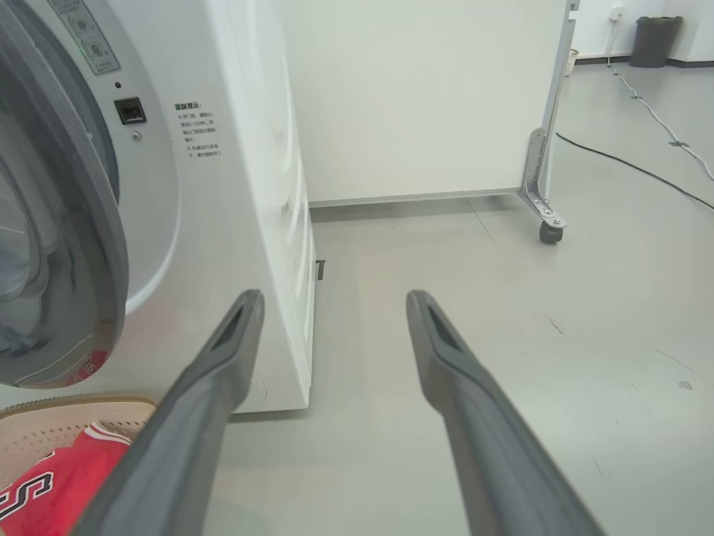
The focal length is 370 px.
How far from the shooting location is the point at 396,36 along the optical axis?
745 mm

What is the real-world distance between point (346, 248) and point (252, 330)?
0.840m

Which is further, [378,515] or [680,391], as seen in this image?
[680,391]

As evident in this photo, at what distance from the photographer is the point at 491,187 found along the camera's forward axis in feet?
3.216

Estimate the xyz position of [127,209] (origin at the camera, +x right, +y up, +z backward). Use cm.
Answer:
(-22.2, 5.7, -33.3)

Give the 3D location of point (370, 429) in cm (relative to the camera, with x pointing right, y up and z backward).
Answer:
(1.8, -23.4, -53.9)

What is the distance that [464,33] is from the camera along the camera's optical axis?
74.8 centimetres

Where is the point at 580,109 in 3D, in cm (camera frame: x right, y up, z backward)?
(103.8, 74.2, -178.6)

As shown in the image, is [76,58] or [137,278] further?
[137,278]

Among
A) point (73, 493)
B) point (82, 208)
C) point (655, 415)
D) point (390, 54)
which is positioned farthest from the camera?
point (390, 54)

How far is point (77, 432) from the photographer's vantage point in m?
0.441

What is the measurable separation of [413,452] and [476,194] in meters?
0.696

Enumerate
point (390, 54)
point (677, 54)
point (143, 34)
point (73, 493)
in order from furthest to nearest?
1. point (677, 54)
2. point (390, 54)
3. point (73, 493)
4. point (143, 34)

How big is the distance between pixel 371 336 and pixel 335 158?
1.516 feet

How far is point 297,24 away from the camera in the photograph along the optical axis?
71.9 centimetres

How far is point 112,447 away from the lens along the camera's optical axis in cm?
39.9

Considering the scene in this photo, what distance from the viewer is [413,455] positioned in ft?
1.667

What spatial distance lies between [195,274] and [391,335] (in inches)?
16.32

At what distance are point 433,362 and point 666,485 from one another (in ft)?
1.937

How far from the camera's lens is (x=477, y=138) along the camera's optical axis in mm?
893

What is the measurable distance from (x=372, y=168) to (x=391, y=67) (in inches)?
9.20

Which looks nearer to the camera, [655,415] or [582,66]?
[655,415]

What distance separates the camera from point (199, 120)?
0.906ft
